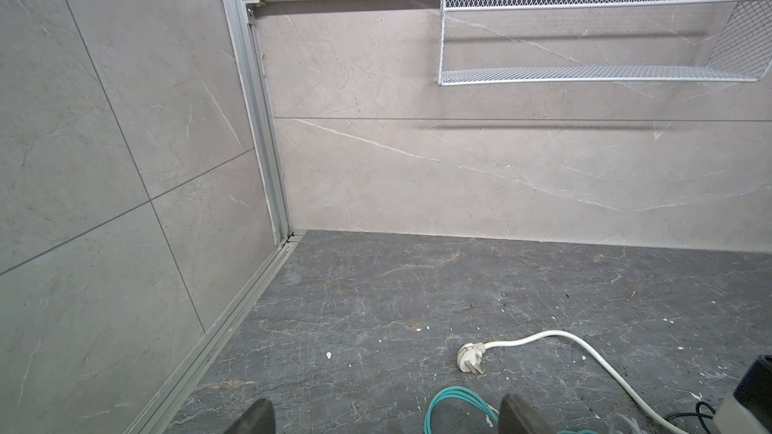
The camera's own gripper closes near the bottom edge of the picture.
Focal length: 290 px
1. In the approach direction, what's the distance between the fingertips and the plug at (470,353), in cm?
20.5 cm along the approach axis.
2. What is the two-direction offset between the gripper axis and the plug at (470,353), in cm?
The gripper should go 10.5 cm to the right and 17.9 cm down.
